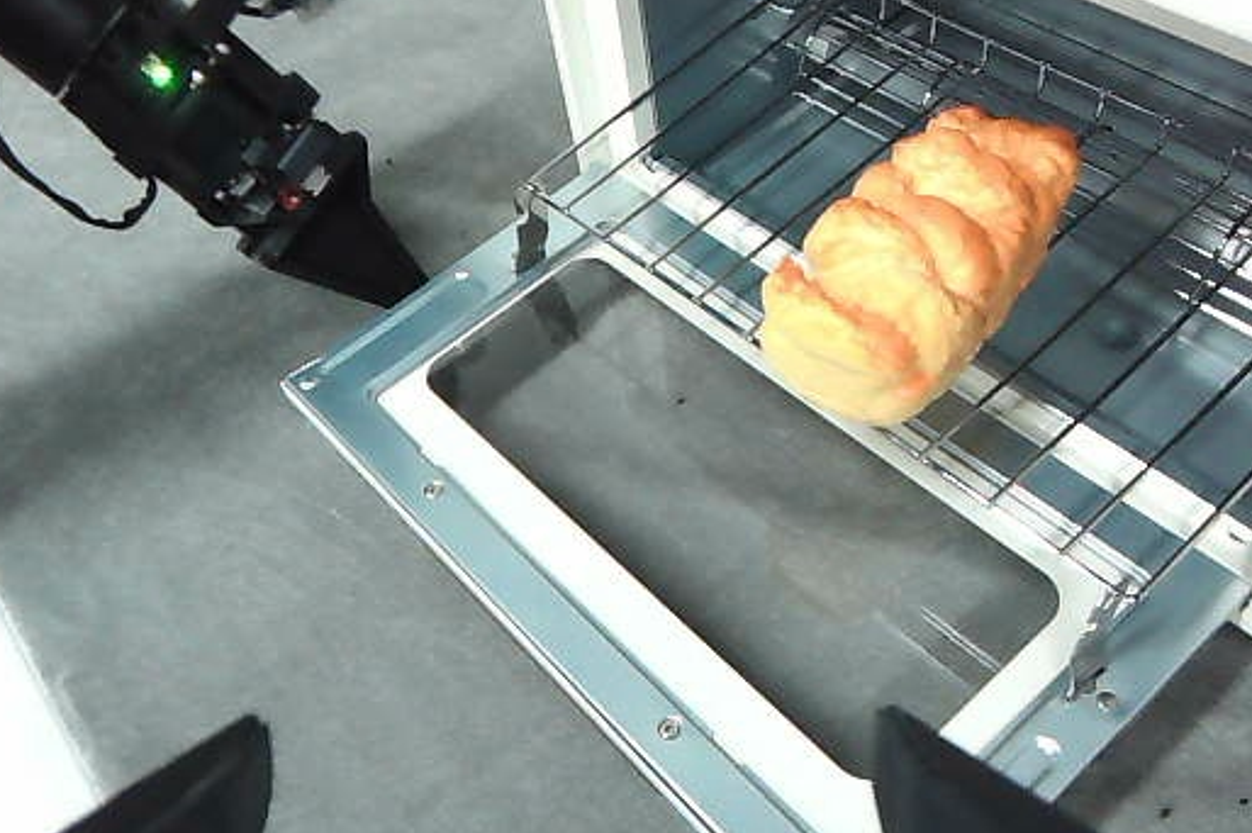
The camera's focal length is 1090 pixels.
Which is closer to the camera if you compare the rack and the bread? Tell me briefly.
The nearer one is the bread.

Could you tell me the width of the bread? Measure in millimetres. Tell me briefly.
Something like 57 mm.

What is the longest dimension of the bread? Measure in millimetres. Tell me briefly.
close to 102 mm

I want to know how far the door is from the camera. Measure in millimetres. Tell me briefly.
I'd estimate 372 mm.

